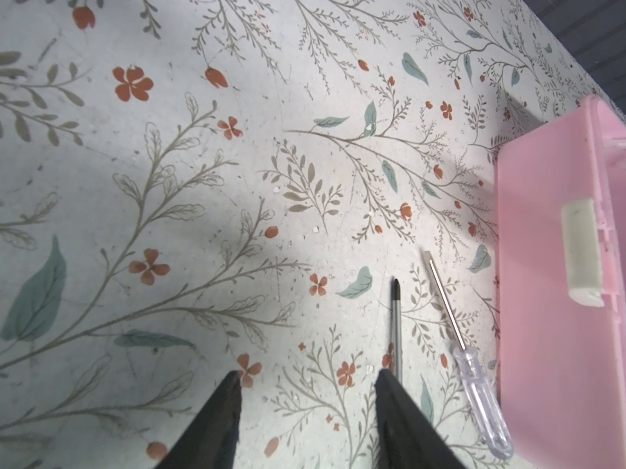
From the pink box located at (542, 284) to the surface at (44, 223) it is 29.4 centimeters.
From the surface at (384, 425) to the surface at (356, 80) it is 19.2 centimeters.
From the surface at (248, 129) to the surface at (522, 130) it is 32.0 centimeters.
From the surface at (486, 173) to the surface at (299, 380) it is 24.1 centimeters.
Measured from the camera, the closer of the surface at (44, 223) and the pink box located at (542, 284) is the surface at (44, 223).
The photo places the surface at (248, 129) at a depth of 14.4 centimeters.
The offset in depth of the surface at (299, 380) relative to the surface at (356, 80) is -5.3 centimeters.
